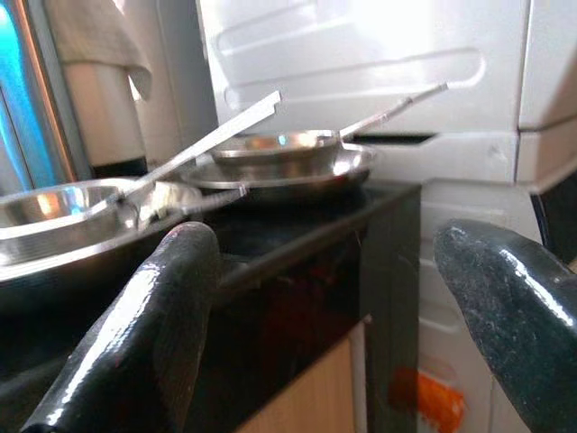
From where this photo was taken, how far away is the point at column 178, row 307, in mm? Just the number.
66
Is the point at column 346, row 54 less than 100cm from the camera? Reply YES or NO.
YES
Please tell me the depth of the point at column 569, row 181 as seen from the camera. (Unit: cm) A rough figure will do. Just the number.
41
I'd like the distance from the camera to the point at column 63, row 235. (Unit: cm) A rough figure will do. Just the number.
19
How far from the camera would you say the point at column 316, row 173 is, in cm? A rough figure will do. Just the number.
34
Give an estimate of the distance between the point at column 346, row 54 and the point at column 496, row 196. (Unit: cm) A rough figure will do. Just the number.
24
